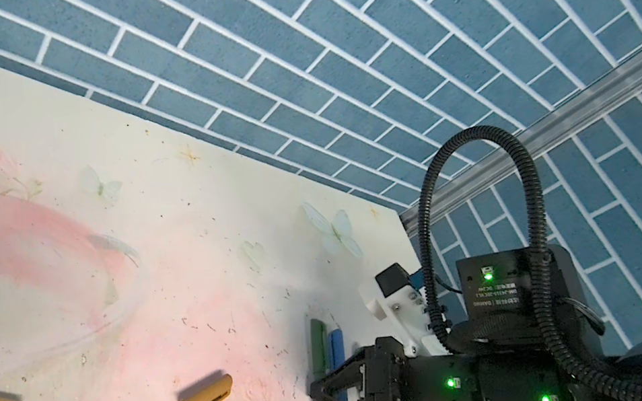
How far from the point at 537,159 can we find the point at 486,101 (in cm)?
15.8

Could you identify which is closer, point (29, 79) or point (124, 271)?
point (124, 271)

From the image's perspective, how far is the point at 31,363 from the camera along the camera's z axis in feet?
0.896

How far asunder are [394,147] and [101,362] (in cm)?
54.5

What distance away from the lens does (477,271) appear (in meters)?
0.364

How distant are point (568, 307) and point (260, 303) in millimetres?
262

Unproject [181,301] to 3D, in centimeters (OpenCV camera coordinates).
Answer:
(-13.3, 9.1, 40.7)

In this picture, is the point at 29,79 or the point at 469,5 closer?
the point at 29,79

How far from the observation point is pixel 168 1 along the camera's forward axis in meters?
0.428

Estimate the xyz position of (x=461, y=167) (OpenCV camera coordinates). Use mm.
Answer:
(216, -45, 866)

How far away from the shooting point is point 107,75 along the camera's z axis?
0.460m

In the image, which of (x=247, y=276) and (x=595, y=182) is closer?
(x=247, y=276)

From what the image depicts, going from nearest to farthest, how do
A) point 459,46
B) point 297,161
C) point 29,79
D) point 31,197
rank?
point 31,197 < point 29,79 < point 459,46 < point 297,161

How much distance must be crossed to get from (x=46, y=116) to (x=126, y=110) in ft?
0.380

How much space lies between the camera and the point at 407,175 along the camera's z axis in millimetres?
828

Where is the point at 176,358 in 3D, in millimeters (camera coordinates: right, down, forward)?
(-126, 130, 370)

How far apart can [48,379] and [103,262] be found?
4.32 inches

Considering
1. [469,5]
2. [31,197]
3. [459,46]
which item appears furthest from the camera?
[459,46]

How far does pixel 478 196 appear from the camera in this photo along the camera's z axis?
2.889 ft

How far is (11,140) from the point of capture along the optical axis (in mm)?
355

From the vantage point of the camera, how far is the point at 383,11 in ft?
1.778

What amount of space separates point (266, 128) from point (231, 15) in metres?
0.173

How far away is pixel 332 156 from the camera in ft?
2.337
